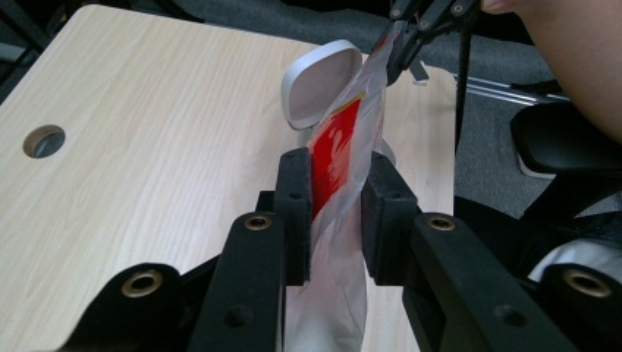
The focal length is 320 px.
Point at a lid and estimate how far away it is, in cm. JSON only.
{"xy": [319, 77], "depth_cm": 25.3}
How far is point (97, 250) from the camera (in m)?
0.343
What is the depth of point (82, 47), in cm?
46.7
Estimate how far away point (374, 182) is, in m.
0.093
